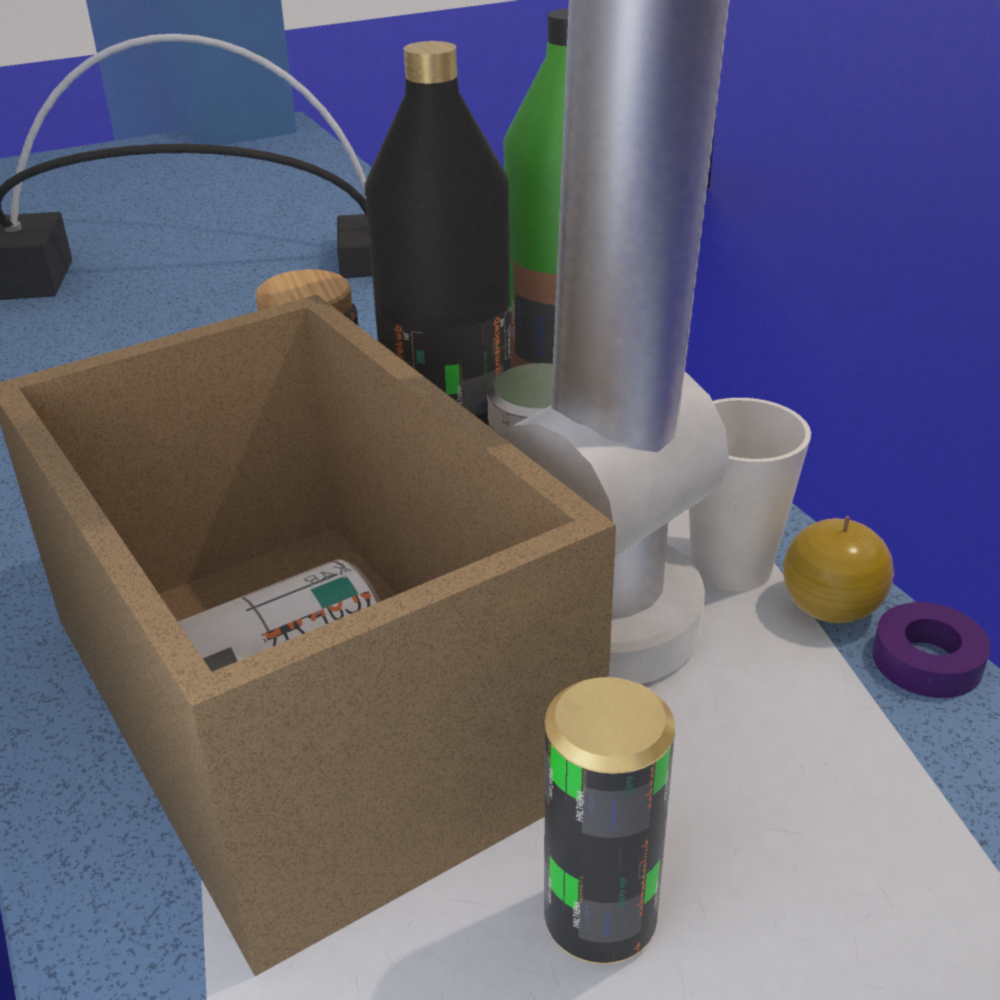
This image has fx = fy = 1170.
Operator: Please verify whether the lens is less than 700 mm from the can at pixel (605, 816).
(A) Yes
(B) No
Robot: A
Operator: Please verify whether the lens is less than 1200 mm from the surface at (785, 463).
(A) Yes
(B) No
Robot: A
Operator: Please verify whether the lens is less than 400 mm from the surface at (598, 372).
(A) Yes
(B) No
Robot: B
Operator: Please verify whether the lens is less than 230 mm from the surface at (101, 596).
(A) Yes
(B) No
Robot: B
